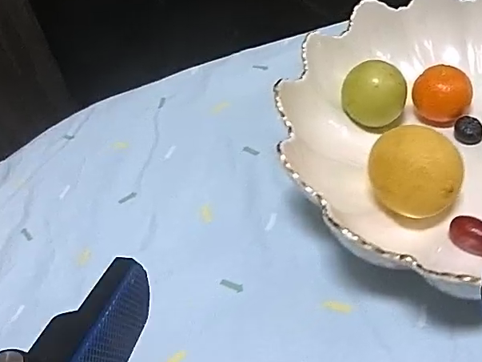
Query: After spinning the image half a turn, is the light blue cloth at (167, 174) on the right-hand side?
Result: yes
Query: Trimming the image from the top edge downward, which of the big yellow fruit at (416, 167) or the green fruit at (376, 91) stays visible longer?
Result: the big yellow fruit
